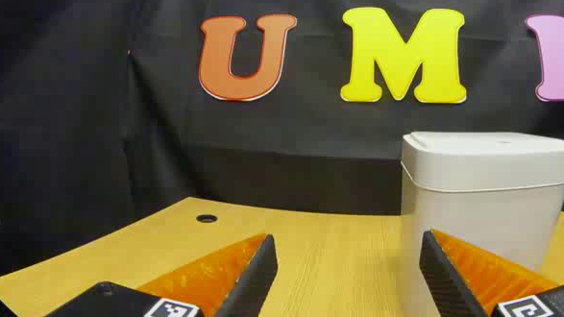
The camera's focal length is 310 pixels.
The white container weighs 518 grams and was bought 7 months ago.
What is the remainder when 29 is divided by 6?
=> The remainder is 5.
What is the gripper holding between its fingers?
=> The gripper isn't holding anything.
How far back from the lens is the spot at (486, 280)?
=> 9.3cm
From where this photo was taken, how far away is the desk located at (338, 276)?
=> 47.5cm
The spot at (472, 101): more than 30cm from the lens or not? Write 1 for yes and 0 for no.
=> 1
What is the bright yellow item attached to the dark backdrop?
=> It is a cutout of the letter M.
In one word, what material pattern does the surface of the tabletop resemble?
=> Wood
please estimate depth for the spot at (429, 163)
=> 25.8cm
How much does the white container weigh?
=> 518 grams
